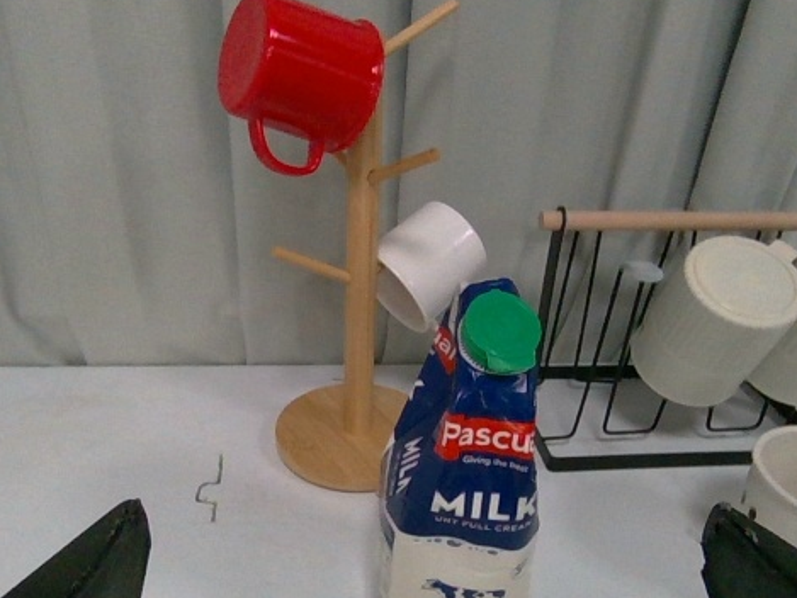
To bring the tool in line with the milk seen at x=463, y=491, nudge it right.
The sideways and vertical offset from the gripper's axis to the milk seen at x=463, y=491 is 1.4 inches right and 4.4 inches down.
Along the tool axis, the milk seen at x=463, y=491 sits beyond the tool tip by 5.3 inches.
